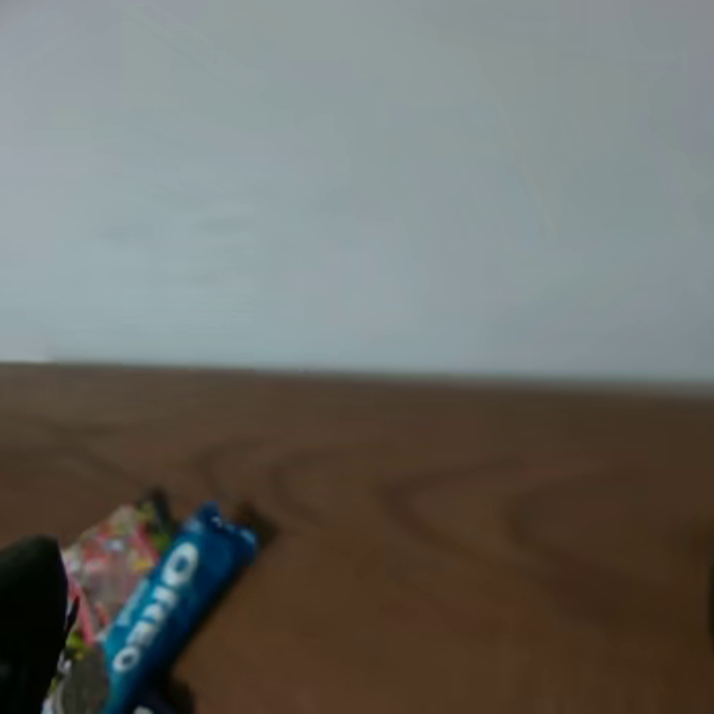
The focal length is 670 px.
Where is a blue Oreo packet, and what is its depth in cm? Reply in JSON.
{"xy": [210, 552], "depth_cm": 45.3}
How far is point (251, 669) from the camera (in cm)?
41.9
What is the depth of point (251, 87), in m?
0.432
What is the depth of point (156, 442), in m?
0.633
